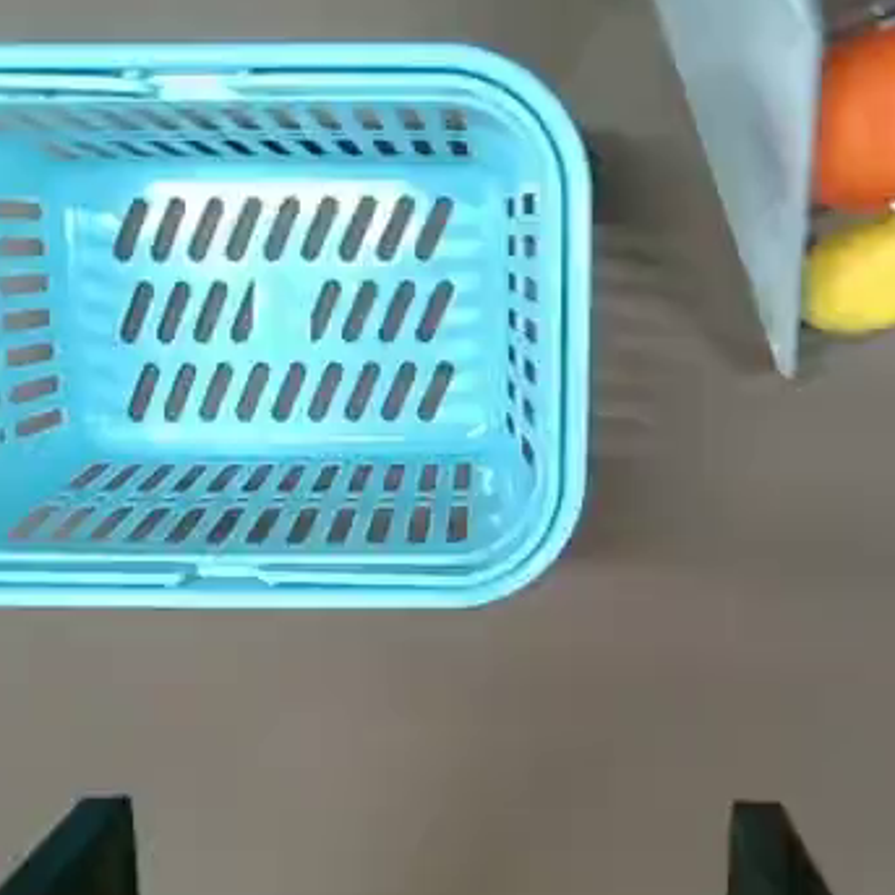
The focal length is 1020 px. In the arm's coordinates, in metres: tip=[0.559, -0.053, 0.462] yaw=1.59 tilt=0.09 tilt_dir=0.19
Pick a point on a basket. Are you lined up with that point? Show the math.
Basket: pixel (189, 69)
Going straight down, the gripper lands at: (479, 411)
Error right in the image ~ -0.111 m
Error up in the image ~ 0.162 m
Image right, in the arm's axes = (cos(yaw), sin(yaw)) = (cos(1.59), sin(1.59)) = (-0.019, 1.000)
Image up, in the arm's axes = (-sin(yaw), cos(yaw)) = (-1.000, -0.019)
Move = error right * image right + error up * image up = -0.111 * (-0.019, 1.000) + 0.162 * (-1.000, -0.019) = (-0.160, -0.114) m
Goal = tip + move = (0.559, -0.053) + (-0.160, -0.114) = (0.399, -0.167) m
Distance to move = sqrt((-0.160)**2 + (-0.114)**2) = 0.196 m
Lined up (within 0.02 m)? 0.196 >= 0.02, so no
